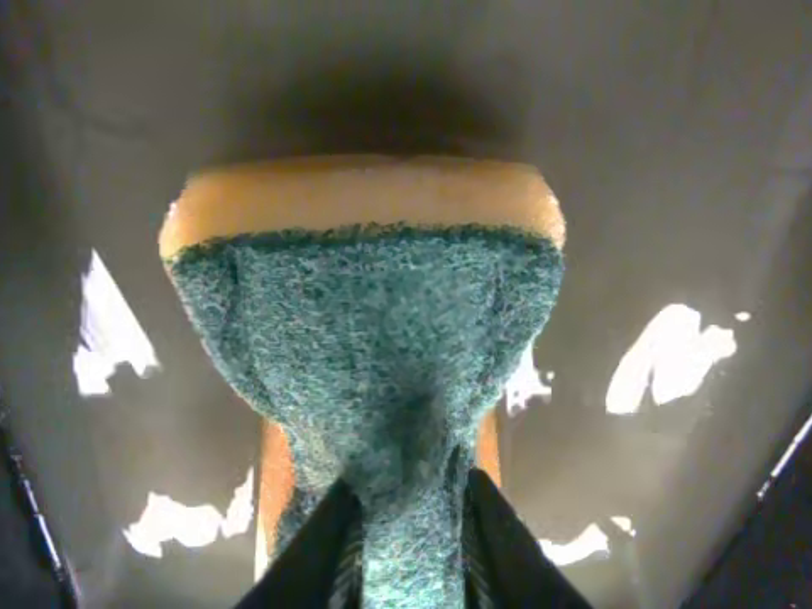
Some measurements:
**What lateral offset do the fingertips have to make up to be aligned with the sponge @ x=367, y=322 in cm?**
left by 0.6 cm

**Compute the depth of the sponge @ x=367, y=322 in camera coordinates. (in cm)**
7.6 cm

